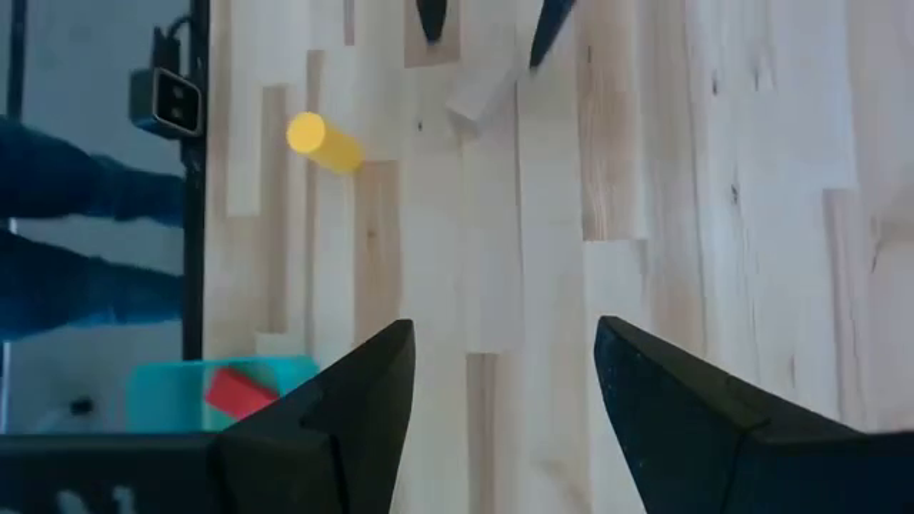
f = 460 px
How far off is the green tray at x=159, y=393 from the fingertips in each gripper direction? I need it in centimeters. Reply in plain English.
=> 23.9 centimetres to the left, 15.9 centimetres down and 19.4 centimetres forward in the hand's frame.
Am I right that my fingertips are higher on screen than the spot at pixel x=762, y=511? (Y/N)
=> Y.
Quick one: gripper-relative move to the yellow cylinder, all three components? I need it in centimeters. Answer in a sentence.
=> Head 10.4 centimetres to the left, 2.2 centimetres up and 23.2 centimetres forward.
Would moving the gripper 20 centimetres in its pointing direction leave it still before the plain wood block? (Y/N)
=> Y
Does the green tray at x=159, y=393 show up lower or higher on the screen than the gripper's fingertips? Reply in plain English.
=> In the picture, the green tray at x=159, y=393 appears lower than the gripper's fingertips.
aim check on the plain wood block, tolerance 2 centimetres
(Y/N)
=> N
